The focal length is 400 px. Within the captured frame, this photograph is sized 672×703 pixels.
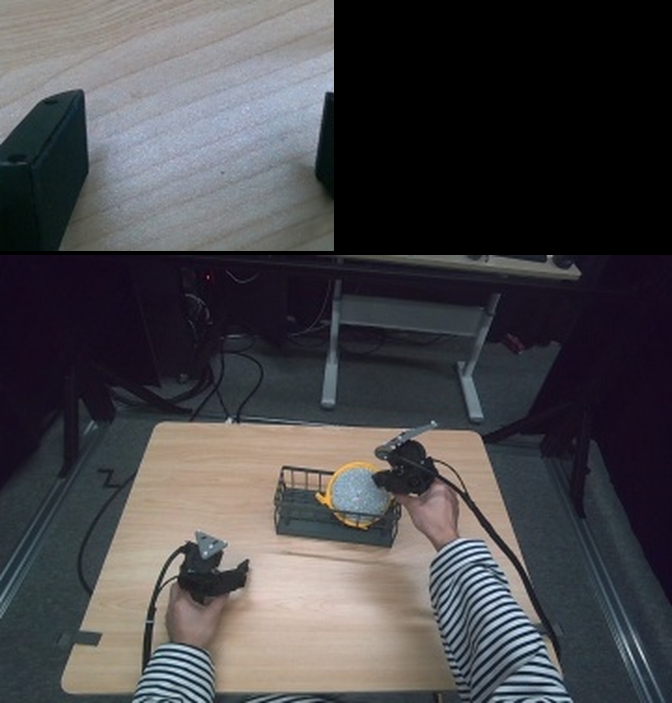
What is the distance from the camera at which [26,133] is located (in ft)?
0.245

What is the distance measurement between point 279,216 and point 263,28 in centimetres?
6.2

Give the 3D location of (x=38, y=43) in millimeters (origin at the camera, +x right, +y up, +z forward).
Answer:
(-42, 27, 129)

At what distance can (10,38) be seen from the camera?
130 mm

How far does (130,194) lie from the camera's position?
4.26 inches

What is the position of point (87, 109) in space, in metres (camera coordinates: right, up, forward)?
(-0.024, 0.005, 0.120)

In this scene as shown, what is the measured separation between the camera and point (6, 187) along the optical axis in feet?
0.218

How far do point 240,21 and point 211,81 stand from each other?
0.087 ft

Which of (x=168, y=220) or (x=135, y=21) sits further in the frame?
(x=135, y=21)

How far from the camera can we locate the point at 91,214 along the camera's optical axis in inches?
4.16

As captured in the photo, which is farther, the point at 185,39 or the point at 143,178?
the point at 185,39

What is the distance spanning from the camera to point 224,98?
4.76 inches

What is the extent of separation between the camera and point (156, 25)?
0.133m

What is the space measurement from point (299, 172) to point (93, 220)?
0.187 ft

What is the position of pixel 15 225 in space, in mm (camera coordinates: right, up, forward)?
(-25, -17, 68)

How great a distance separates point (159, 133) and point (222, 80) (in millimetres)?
26

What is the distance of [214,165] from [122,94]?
0.035 meters

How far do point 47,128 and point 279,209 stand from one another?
6.4cm

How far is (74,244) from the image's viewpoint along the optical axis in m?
0.103

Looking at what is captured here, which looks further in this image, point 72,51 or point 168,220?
point 72,51

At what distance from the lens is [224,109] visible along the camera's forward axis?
0.391 feet
